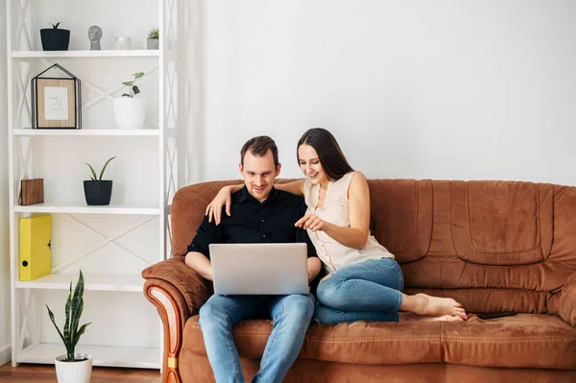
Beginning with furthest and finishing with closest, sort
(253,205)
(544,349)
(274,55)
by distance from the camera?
1. (274,55)
2. (253,205)
3. (544,349)

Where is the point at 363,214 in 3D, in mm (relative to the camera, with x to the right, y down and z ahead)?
(321, 98, 2973)

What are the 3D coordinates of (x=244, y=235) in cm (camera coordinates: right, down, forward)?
(-19, 19, 307)

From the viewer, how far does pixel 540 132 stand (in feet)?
11.7

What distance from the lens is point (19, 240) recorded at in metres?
3.71

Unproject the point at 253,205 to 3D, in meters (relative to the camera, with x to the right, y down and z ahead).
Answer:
(-0.15, 0.06, 3.09)

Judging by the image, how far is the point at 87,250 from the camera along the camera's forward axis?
3.92 m

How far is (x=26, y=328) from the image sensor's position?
12.8 feet

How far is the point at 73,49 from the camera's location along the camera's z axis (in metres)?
3.88

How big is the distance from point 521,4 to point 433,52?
1.63ft

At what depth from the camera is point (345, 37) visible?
145 inches

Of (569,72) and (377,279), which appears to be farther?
(569,72)

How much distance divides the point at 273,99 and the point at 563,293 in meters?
1.75

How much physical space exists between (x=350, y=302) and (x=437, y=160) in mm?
1174

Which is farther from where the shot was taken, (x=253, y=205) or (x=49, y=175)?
(x=49, y=175)

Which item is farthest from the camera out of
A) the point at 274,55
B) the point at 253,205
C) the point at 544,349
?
the point at 274,55

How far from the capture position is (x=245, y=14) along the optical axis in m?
3.75

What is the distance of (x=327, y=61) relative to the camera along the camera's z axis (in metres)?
3.70

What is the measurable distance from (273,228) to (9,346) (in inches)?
69.7

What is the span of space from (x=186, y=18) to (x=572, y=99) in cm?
207

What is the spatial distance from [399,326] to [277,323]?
471 millimetres

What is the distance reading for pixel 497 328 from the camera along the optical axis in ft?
8.64

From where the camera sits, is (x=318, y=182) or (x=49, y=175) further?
(x=49, y=175)
